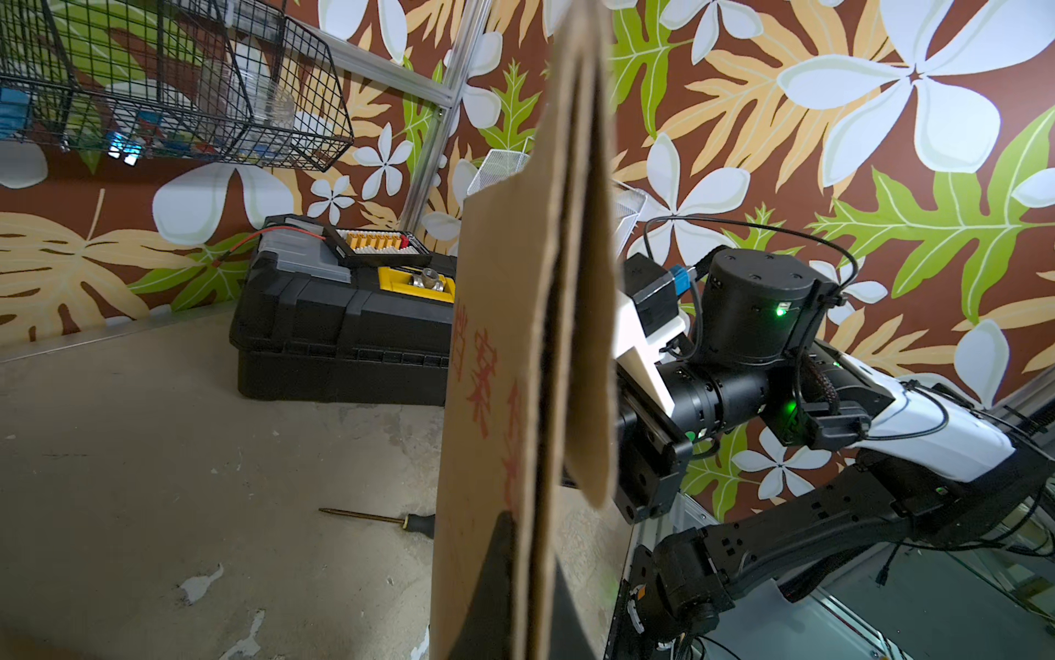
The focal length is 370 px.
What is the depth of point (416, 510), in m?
0.48
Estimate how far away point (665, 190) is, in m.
0.63
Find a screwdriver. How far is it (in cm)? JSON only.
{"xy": [415, 523], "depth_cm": 45.0}
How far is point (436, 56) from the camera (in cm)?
69.5
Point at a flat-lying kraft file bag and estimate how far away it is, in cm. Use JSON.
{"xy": [529, 418], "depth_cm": 7.4}
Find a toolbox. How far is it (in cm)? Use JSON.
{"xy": [338, 333], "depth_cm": 46.7}
